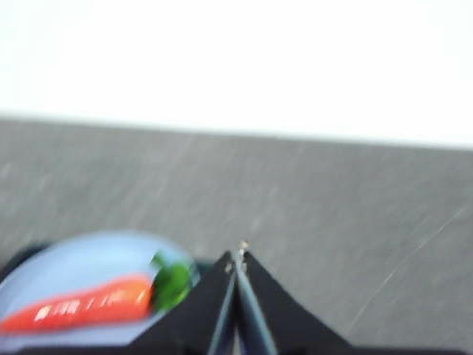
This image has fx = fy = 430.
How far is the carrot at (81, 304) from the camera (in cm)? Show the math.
True span ≈ 12.8 cm
Edge pixels: (10, 314), (151, 295)
Apparent span = √((151 − 10)² + (314 − 295)²) = 142 px
Depth = focal length × true span / apparent span = 430 × 12.8 / 142 = 38.8 cm
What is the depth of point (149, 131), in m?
0.820
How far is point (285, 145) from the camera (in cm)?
77.4
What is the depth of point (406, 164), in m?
0.717
